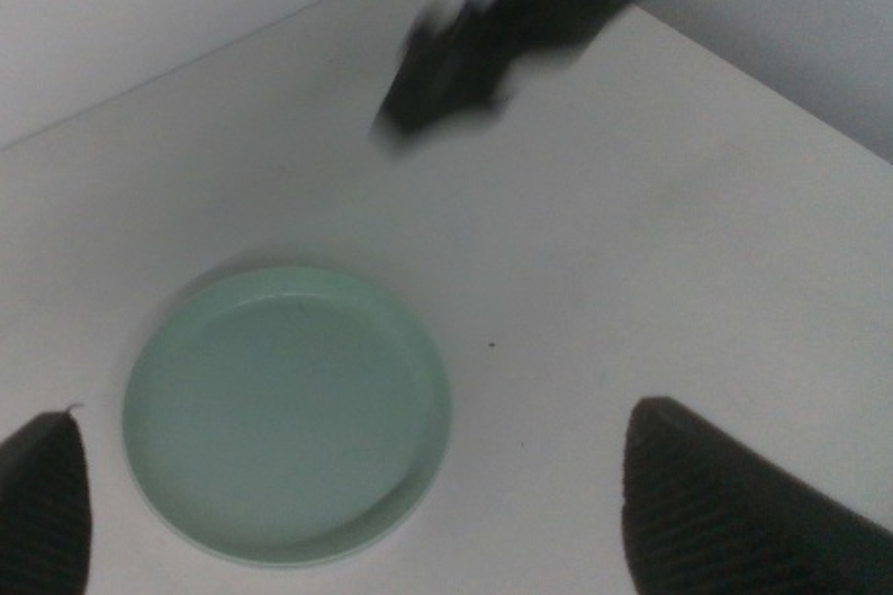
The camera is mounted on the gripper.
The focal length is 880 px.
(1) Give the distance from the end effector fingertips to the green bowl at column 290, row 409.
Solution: Approx. 42.7 centimeters
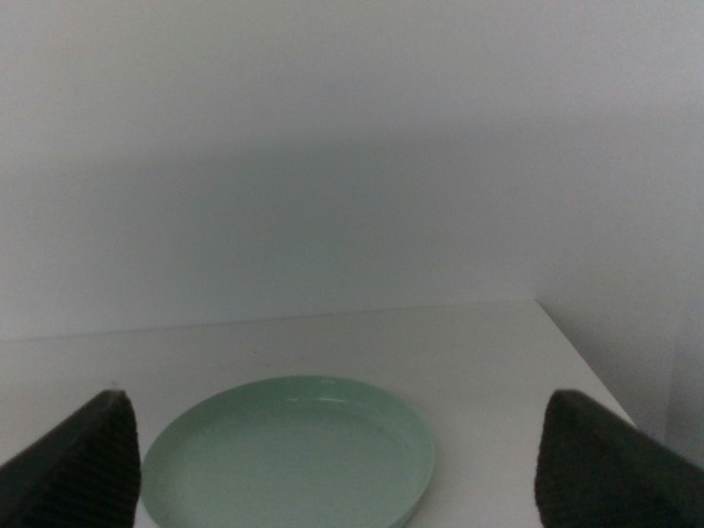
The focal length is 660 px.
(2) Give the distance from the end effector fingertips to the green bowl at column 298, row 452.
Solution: Approx. 35.2 centimeters
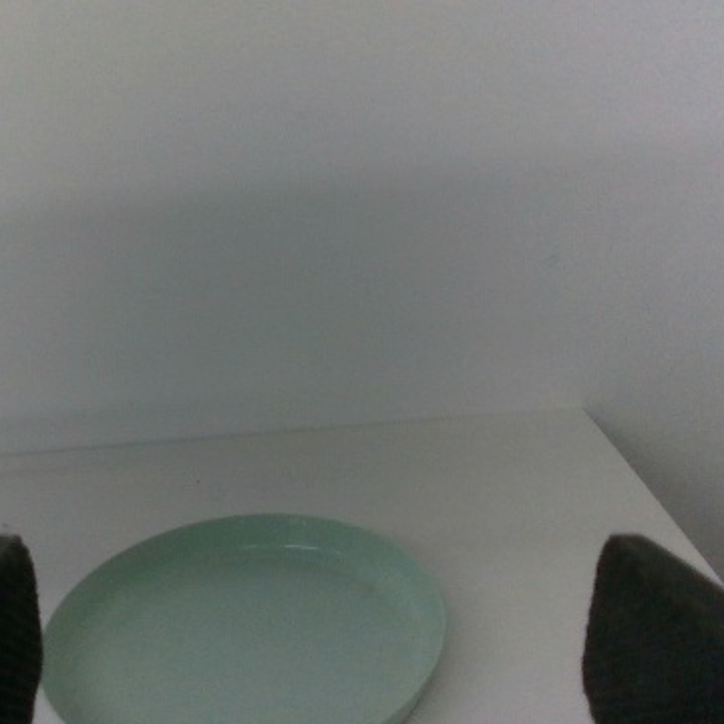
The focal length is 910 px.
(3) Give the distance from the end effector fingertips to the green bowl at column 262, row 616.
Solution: Approx. 35.4 centimeters
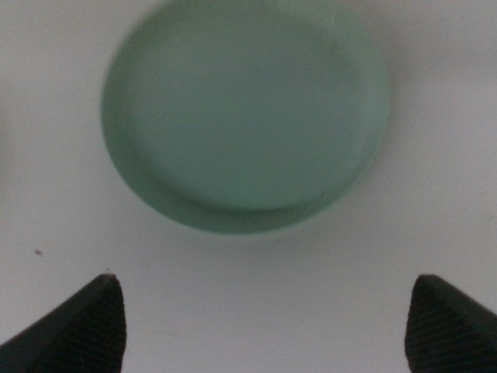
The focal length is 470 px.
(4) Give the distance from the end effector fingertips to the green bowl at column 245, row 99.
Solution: Approx. 22.7 centimeters
